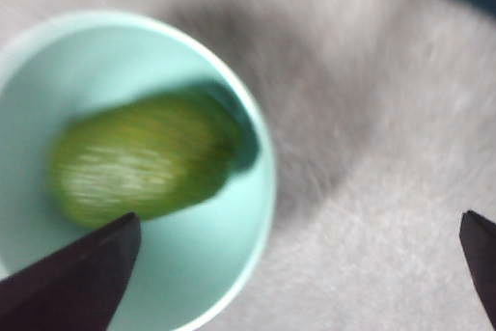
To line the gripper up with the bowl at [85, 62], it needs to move 0.09 metres to the left.
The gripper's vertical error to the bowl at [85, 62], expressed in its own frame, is 0.03 metres up.
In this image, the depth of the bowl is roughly 0.18 metres.
